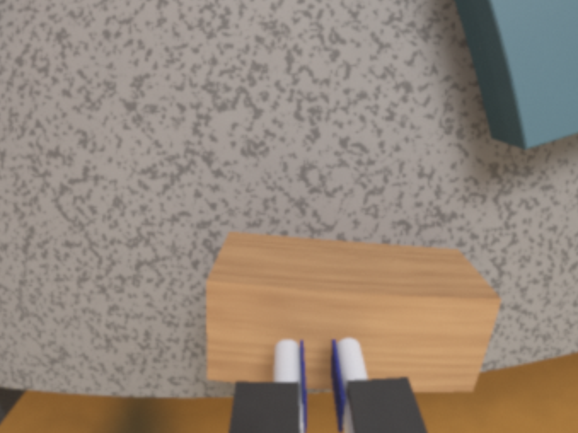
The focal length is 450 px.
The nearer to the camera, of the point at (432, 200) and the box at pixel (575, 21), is the box at pixel (575, 21).
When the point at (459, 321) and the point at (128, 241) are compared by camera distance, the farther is the point at (128, 241).
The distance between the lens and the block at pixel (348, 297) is 16 cm.
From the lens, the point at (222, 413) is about 64 cm away.
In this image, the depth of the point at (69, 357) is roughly 23 cm.
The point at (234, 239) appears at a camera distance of 20 cm.
